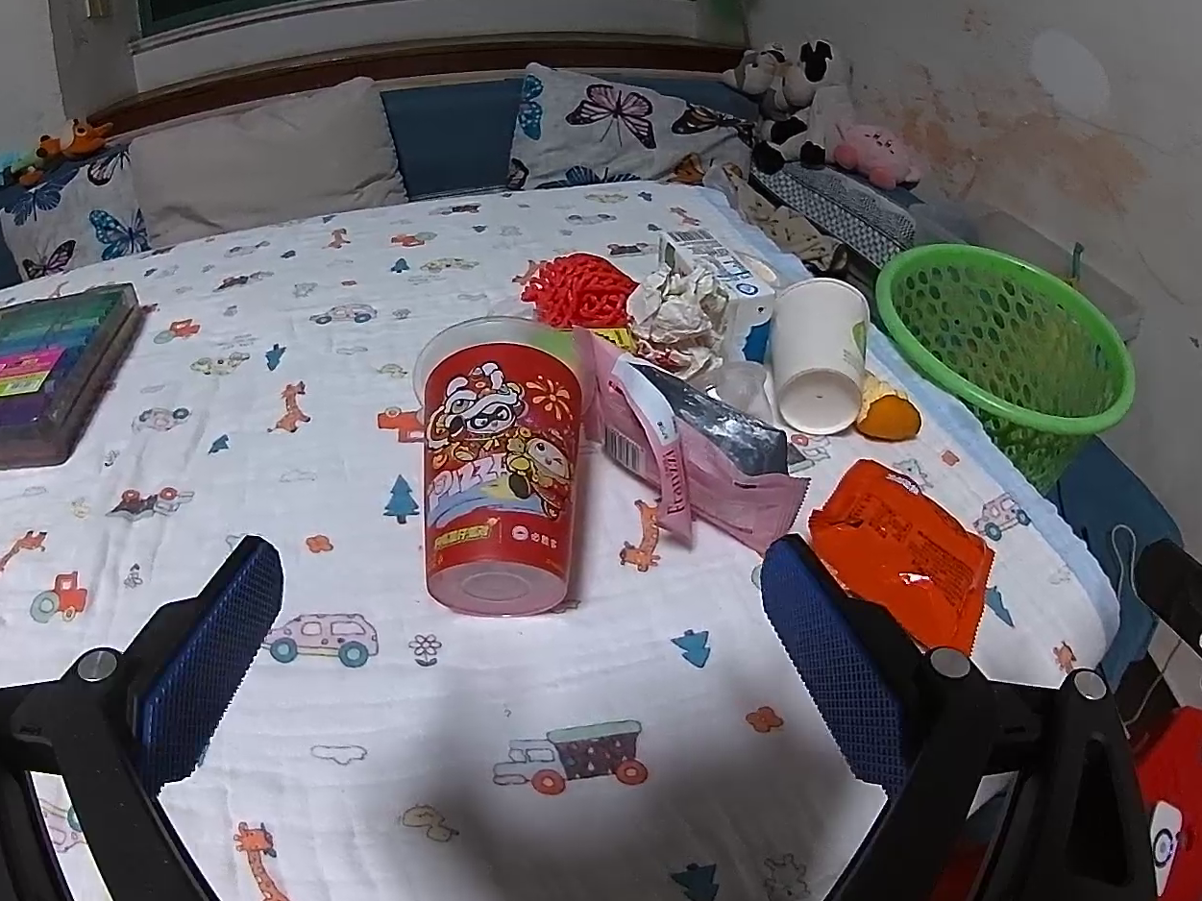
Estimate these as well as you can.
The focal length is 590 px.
From this photo, how wide is the red cup seen at (499, 382)? Use millimeters. Number only.
Answer: 63
Along whichever side is longest, how long is the red cup seen at (499, 382)? Use millimeters. Number only.
Answer: 133
What is the distance between the camera and the printed bedsheet seen at (381, 746)? Use millimeters. Number only.
Answer: 191
Camera-to-basket seen at (990, 326) range? Use millimeters. Number only.
Answer: 480
